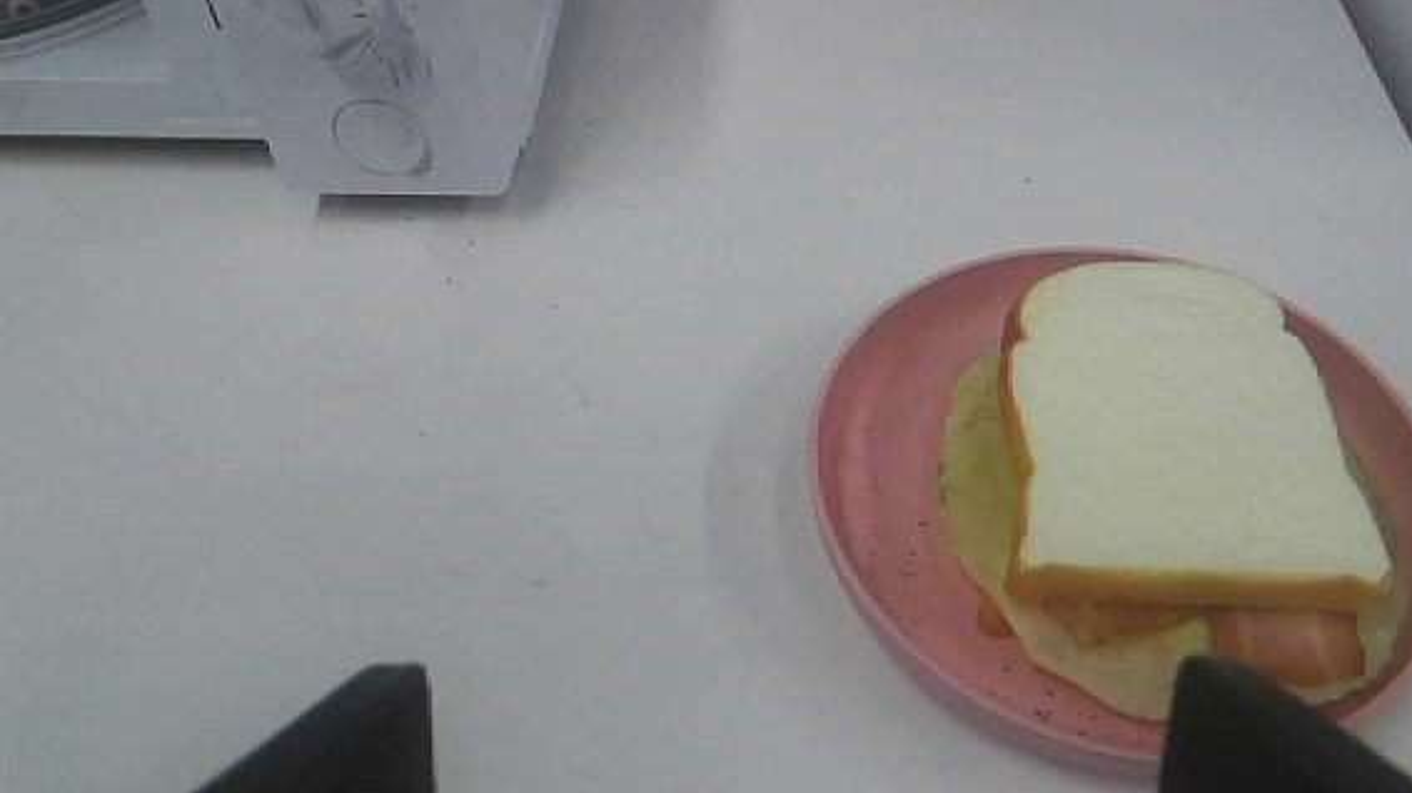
Exchanging the sandwich with the round button at <380, 138>, does the sandwich travel toward the image's left or right side? left
Pushed sideways the long way to the frame's border, which border does the sandwich hit, left or right? left
Would a gripper starting at the left edge of the image have more or less risk of hitting the microwave at <357, 26> than one at the right edge? more
